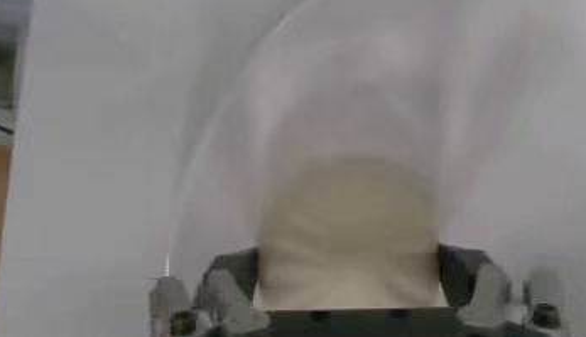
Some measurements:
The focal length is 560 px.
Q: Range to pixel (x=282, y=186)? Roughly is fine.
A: The estimated depth of pixel (x=282, y=186) from the camera is 10 in.
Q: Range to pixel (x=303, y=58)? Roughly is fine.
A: The estimated depth of pixel (x=303, y=58) from the camera is 9 in.
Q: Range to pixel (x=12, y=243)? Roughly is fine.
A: The estimated depth of pixel (x=12, y=243) from the camera is 11 in.
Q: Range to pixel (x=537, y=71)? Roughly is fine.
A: The estimated depth of pixel (x=537, y=71) from the camera is 9 in.
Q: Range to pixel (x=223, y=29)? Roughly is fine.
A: The estimated depth of pixel (x=223, y=29) from the camera is 10 in.
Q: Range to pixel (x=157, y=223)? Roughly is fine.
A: The estimated depth of pixel (x=157, y=223) from the camera is 10 in.
